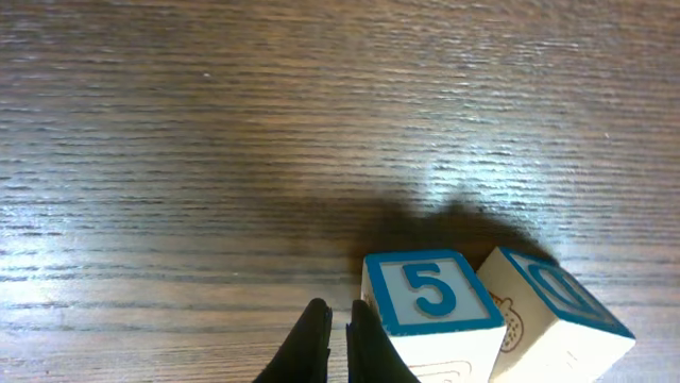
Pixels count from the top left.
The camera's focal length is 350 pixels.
(1) Estimate the camera's range to the spot at <68, 102>.
Solution: 75 mm.
(2) How much extra distance from the camera does the spot at <240, 356> have compared with the spot at <143, 135>?
Solution: 37 mm.
(3) From where this photo was taken, how far away is the spot at <367, 248>?
Solution: 102 mm.
(4) what's the real distance the spot at <113, 151> to the dark wooden table at <159, 127>
Solution: 13 mm.
(5) Estimate how far from the lens the dark wooden table at <159, 127> is.
Solution: 79 mm.
